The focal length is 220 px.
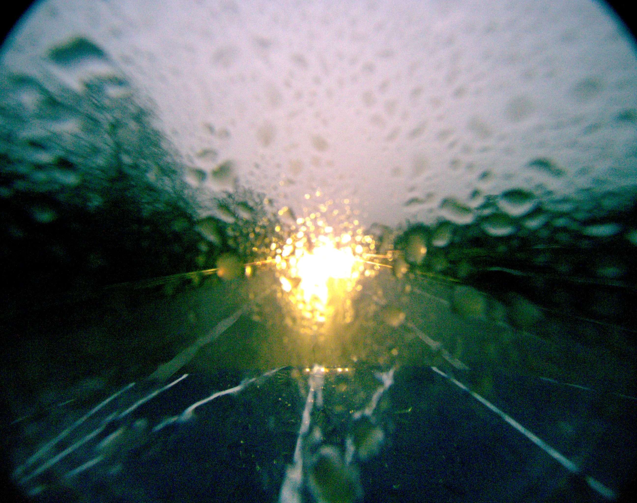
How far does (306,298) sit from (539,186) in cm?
8428

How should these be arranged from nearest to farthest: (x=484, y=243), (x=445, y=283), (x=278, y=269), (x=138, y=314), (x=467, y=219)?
(x=138, y=314) < (x=445, y=283) < (x=278, y=269) < (x=484, y=243) < (x=467, y=219)

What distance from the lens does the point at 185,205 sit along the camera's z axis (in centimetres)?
3294

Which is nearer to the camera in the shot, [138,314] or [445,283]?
[138,314]

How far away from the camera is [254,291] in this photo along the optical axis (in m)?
10.0

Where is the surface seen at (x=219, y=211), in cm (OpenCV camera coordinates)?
(-2570, -1093, 5733)

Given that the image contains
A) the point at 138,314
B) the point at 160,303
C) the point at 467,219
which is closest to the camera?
the point at 138,314

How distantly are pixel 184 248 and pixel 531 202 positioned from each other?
82717 mm

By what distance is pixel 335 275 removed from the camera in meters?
14.9

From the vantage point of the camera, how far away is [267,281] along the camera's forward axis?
13378mm

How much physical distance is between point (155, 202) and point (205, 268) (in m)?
16.7

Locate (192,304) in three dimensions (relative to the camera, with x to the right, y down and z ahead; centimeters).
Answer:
(-440, 174, 771)

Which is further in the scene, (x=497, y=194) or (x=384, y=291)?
(x=497, y=194)

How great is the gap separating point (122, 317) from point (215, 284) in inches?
237

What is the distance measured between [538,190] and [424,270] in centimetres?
7171

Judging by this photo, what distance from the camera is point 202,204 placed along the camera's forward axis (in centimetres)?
3225

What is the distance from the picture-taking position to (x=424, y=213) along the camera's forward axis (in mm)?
2643

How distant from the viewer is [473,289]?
894 centimetres

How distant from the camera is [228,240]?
5350 cm

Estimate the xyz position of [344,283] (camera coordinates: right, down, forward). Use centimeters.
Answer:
(123, 147, 1123)

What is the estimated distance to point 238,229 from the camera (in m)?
54.6

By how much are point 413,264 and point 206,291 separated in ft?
50.0

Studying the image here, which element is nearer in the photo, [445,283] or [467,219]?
[445,283]
